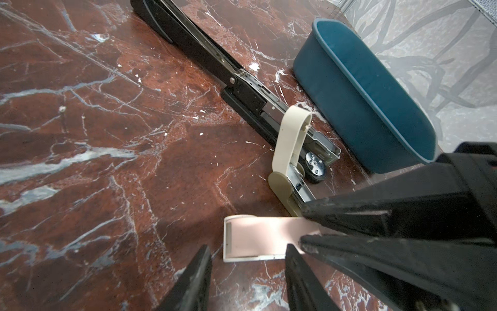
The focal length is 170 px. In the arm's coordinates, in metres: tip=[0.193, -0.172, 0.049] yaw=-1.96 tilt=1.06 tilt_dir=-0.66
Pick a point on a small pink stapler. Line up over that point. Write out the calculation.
Small pink stapler: pixel (258, 236)
Going straight down, the gripper lands at: (230, 257)
Error right in the image ≈ 0.015 m
Error up in the image ≈ 0.011 m
Image right, in the arm's axes = (cos(yaw), sin(yaw)) = (cos(-1.96), sin(-1.96)) = (-0.379, -0.925)
Image up, in the arm's axes = (-sin(yaw), cos(yaw)) = (0.925, -0.379)
Move = error right × image right + error up × image up = 0.015 × (-0.379, -0.925) + 0.011 × (0.925, -0.379) = (0.004, -0.018) m
New position = tip + move = (0.193, -0.172) + (0.004, -0.018) = (0.197, -0.190) m
Distance to move = √(0.004² + (-0.018)²) = 0.018 m
Lined up before moving (within 0.02 m)? 0.018 < 0.02, so yes
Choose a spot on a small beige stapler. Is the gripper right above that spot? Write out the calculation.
Small beige stapler: pixel (290, 135)
Going straight down, the gripper lands at: (230, 257)
Error right in the image ≈ 0.032 m
Error up in the image ≈ 0.076 m
Image right, in the arm's axes = (cos(yaw), sin(yaw)) = (cos(-1.96), sin(-1.96)) = (-0.379, -0.925)
Image up, in the arm's axes = (-sin(yaw), cos(yaw)) = (0.925, -0.379)
Move = error right × image right + error up × image up = 0.032 × (-0.379, -0.925) + 0.076 × (0.925, -0.379) = (0.058, -0.058) m
New position = tip + move = (0.193, -0.172) + (0.058, -0.058) = (0.251, -0.230) m
Distance to move = √(0.058² + (-0.058)²) = 0.082 m
Lined up (within 0.02 m)? 0.082 ≥ 0.02, so no
